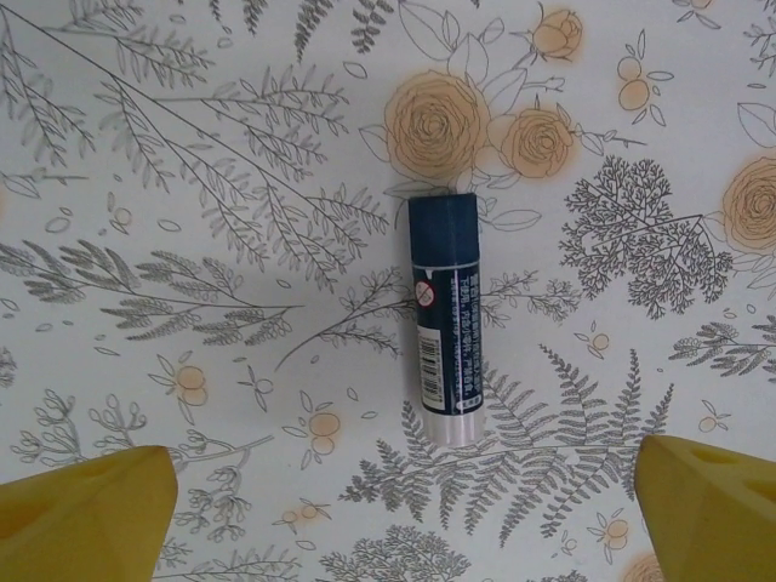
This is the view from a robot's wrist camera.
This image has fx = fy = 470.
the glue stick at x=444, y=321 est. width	2 cm
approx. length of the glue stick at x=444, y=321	10 cm
